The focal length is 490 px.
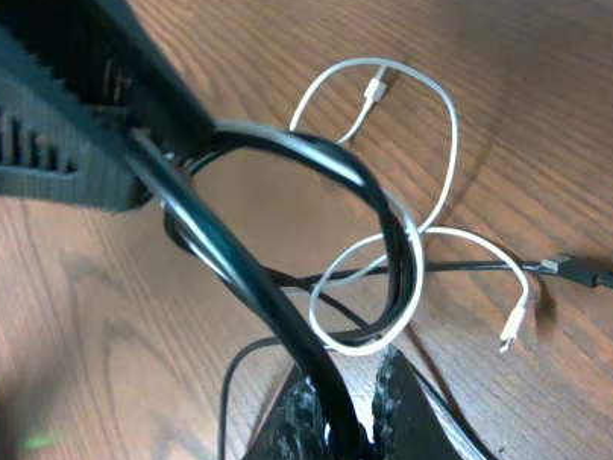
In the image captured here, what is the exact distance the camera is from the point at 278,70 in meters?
0.420

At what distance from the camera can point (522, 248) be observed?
0.270 m

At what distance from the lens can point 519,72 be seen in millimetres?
301

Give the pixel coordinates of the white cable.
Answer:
(452, 155)

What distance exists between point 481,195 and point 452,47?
0.112 m

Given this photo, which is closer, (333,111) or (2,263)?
(333,111)

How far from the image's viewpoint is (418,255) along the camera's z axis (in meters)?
0.298

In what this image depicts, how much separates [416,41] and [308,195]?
0.447 feet

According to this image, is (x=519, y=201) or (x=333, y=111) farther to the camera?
(x=333, y=111)

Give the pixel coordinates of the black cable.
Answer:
(238, 266)

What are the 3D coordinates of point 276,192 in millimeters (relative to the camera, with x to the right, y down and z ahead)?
(-22, -29, 382)

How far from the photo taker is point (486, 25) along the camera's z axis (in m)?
0.323

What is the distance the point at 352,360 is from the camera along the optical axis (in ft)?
1.012

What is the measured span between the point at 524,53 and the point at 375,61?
107mm

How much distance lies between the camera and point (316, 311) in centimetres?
33.3

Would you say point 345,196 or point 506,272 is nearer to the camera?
point 506,272

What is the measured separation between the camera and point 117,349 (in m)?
0.430

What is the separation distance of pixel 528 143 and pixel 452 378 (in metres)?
0.145

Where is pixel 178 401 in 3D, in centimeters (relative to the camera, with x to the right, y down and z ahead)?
(-9.5, 12.9, 37.6)
